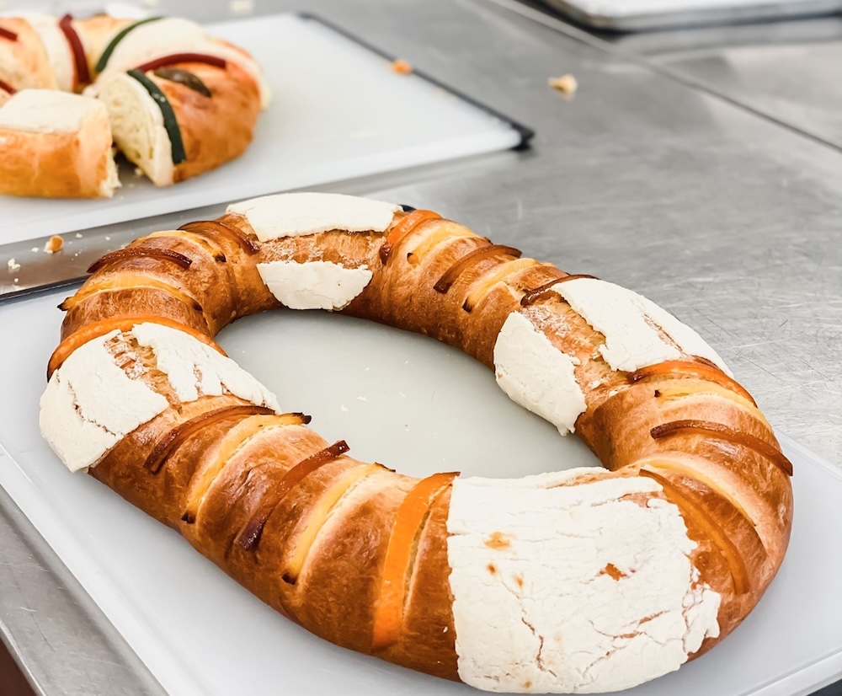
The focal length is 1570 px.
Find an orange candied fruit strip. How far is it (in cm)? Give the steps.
Position in the image: (403, 557)
Edges: (375, 650), (428, 476)
Span in the image = √((428 - 375)² + (650 - 476)²) = 182 px
Actual span ≈ 8.0 cm
Distance = focal length · actual span / span in the image = 1570 · 8.0 / 182 = 69.0 cm
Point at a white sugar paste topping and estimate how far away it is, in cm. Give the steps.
Position in the image: (571, 585)
Edges: (450, 562), (717, 613)
Span in the image = √((717 - 450)² + (613 - 562)²) = 272 px
Actual span ≈ 11.8 cm
Distance = focal length · actual span / span in the image = 1570 · 11.8 / 272 = 68.1 cm
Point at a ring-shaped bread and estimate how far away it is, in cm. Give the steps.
Position in the image: (429, 532)
Edges: (66, 325), (778, 563)
Span in the image = √((778 - 66)² + (563 - 325)²) = 751 px
Actual span ≈ 35.3 cm
Distance = focal length · actual span / span in the image = 1570 · 35.3 / 751 = 73.8 cm
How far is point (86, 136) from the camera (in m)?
1.027
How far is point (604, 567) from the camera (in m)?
0.682
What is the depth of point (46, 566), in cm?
74.2
